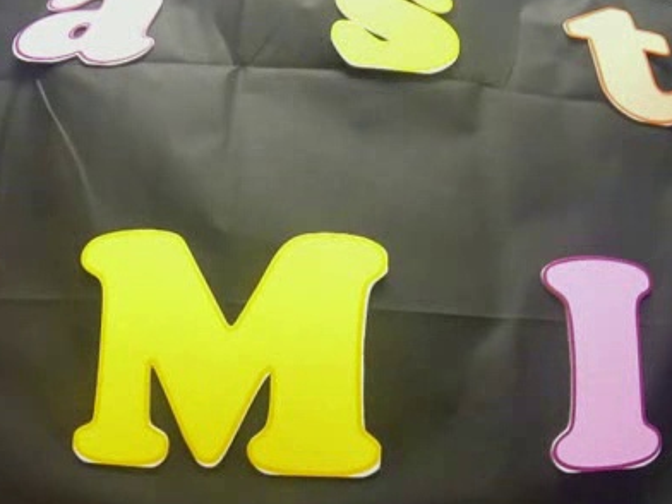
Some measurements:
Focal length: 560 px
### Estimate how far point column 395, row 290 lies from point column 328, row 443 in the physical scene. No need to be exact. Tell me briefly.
Approximately 21 cm.

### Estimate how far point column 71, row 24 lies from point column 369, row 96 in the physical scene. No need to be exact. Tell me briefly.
Approximately 47 cm.

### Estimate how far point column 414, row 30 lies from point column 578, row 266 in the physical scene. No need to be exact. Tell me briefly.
Approximately 46 cm.

